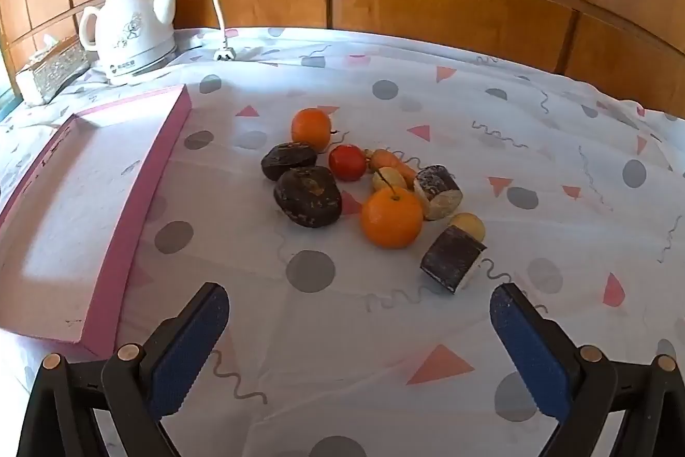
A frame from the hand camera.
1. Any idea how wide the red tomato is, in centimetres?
3.0 centimetres.
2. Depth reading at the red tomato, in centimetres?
24.7 centimetres.
